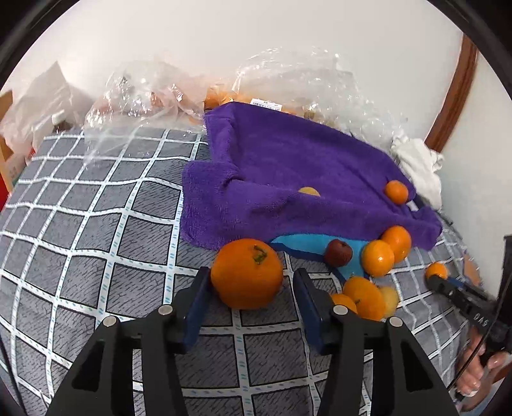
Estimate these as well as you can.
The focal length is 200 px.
Q: Is the big orange at pixel (246, 275) small enough across to fit a 2.3 inches opening? (Y/N)
A: Y
Q: If I drew a straight line from the big orange at pixel (246, 275) to the yellow fruit at pixel (390, 295), how long would it be? Tell me briefly.
A: It's about 4.8 inches.
Q: Camera-wise, the big purple towel or the yellow fruit at pixel (390, 295), which is closer? Tell me briefly.
A: The yellow fruit is closest.
